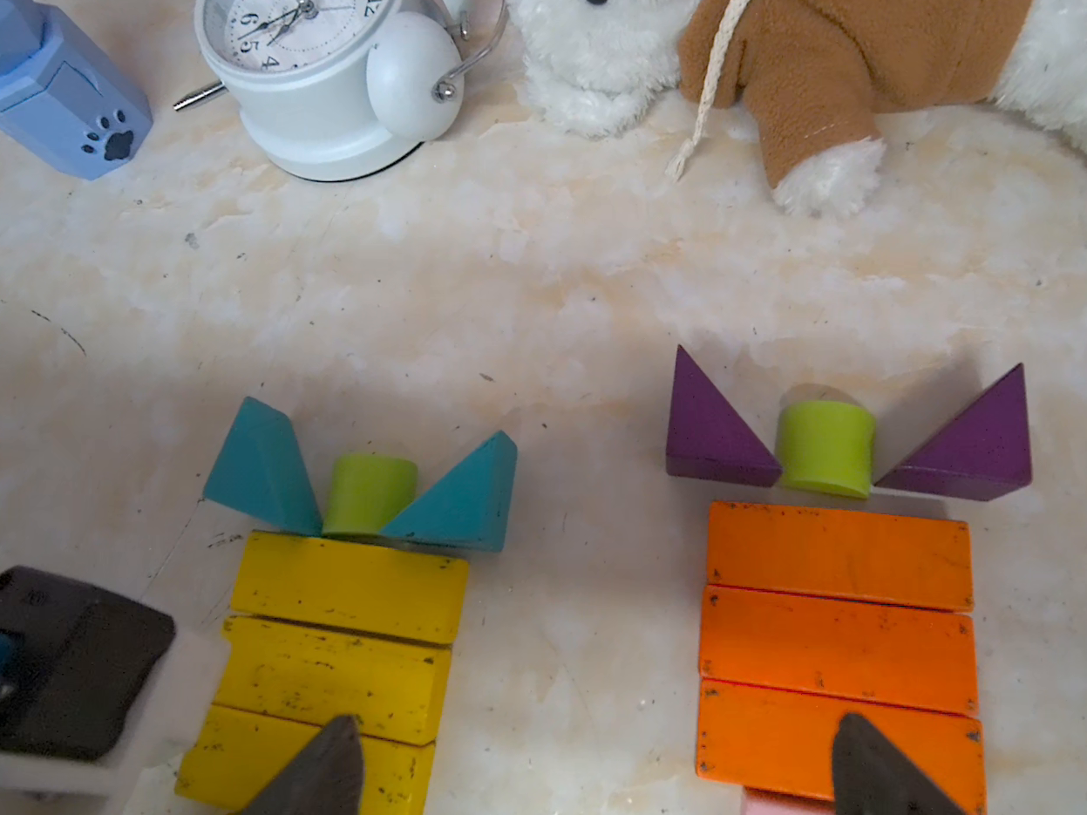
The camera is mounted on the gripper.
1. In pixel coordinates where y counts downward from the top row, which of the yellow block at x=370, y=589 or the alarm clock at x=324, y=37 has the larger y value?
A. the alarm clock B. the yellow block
B.
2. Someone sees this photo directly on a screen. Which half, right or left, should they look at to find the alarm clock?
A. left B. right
A.
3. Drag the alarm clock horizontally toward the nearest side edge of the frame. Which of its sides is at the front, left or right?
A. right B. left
B.
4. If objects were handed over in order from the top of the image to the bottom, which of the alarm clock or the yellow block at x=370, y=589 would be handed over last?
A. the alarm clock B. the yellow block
B.
